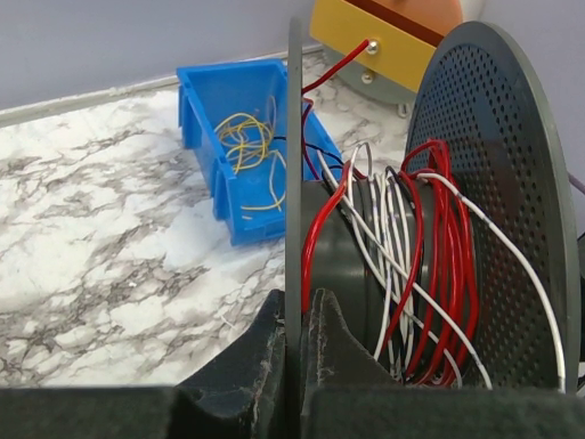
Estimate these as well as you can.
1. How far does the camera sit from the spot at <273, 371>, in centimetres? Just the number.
8.5
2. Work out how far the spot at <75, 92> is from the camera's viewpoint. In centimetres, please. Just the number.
76.8
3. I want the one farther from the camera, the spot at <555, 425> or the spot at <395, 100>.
spot at <395, 100>
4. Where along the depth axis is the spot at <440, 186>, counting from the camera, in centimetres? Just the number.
16.8
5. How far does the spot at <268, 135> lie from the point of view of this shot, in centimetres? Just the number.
76.7
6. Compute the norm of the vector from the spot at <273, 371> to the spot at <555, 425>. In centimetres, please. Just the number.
5.9
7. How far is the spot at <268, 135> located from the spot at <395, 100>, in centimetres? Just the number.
24.9
